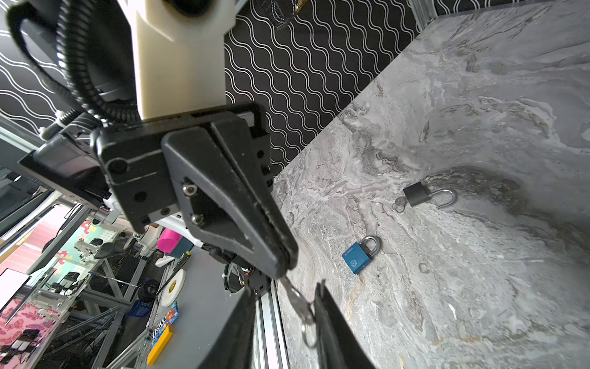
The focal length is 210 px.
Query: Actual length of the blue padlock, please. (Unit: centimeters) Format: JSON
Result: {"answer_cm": 6.4}
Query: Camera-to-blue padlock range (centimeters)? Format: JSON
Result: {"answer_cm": 33.1}
